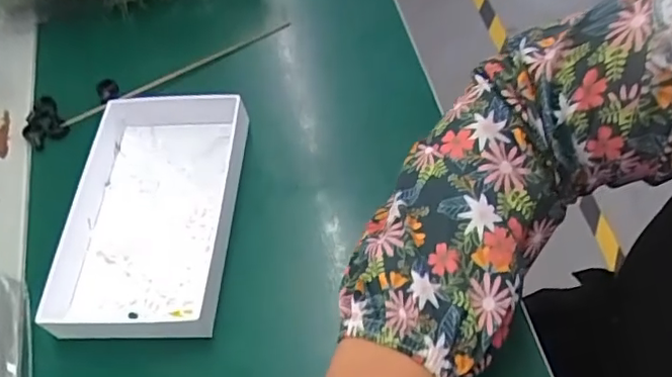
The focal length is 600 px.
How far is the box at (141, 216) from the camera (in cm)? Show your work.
Edge pixels: (167, 95), (124, 338)
True size ≈ 16.2 cm
Apparent size = √((167 - 124)² + (338 - 95)²) = 247 px
Depth = focal length × true size / apparent size = 600 × 16.2 / 247 = 39.4 cm
